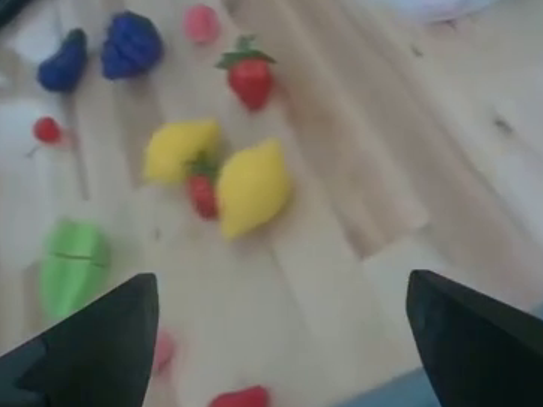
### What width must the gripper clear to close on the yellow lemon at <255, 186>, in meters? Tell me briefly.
Just about 0.045 metres.

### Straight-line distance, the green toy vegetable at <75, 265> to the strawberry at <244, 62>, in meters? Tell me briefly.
About 0.187 metres, straight-line.

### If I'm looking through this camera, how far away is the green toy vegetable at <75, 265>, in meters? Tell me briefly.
Looks like 0.347 metres.

